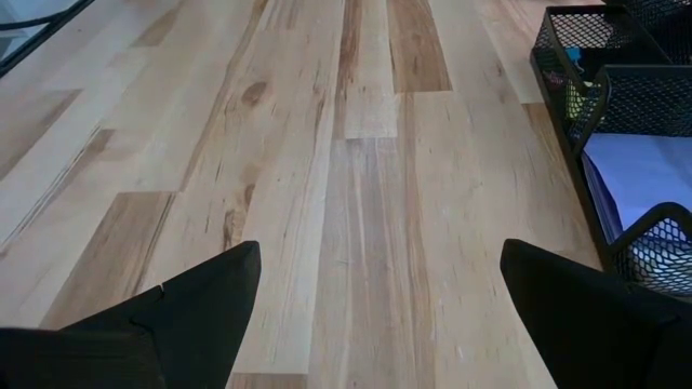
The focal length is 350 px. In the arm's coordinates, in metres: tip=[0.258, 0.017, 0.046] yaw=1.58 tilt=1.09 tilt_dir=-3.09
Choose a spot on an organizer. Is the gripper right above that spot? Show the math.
Organizer: at (607, 98)
Spot straight below the gripper: (386, 329)
Gap right in the image ≈ 0.116 m
Gap up in the image ≈ 0.094 m
Image right, in the arm's axes = (cos(yaw), sin(yaw)) = (cos(1.58), sin(1.58)) = (-0.009, 1.000)
Image up, in the arm's axes = (-sin(yaw), cos(yaw)) = (-1.000, -0.009)
Move = gap right × image right + gap up × image up = 0.116 × (-0.009, 1.000) + 0.094 × (-1.000, -0.009) = (-0.095, 0.115) m
Target = tip + move = (0.258, 0.017) + (-0.095, 0.115) = (0.163, 0.132) m
Distance to move = √((-0.095)² + 0.115²) = 0.149 m
Lined up (within 0.02 m)? 0.149 ≥ 0.02, so no
